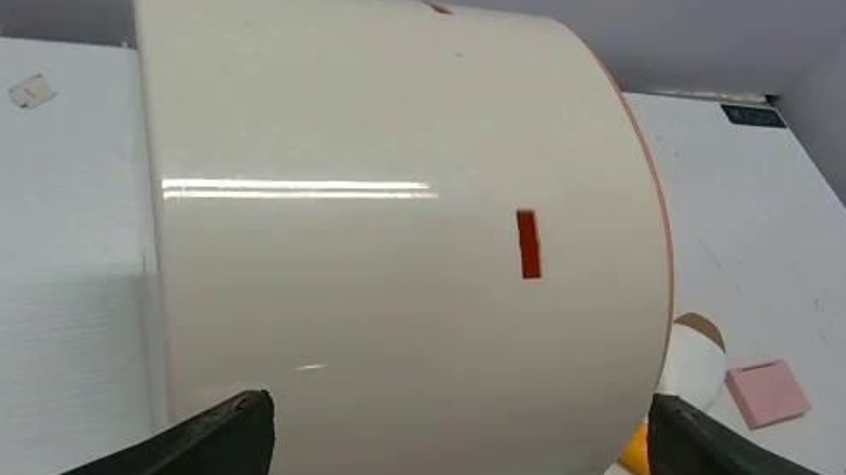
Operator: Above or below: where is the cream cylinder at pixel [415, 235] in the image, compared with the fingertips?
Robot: In the image, the cream cylinder at pixel [415, 235] is above the fingertips.
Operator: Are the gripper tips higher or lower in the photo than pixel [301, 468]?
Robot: In the photo, the gripper tips appear higher than pixel [301, 468].
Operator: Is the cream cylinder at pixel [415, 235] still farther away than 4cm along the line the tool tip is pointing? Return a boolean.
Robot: true
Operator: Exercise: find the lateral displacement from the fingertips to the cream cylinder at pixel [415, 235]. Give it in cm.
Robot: Something like 1.4cm left.
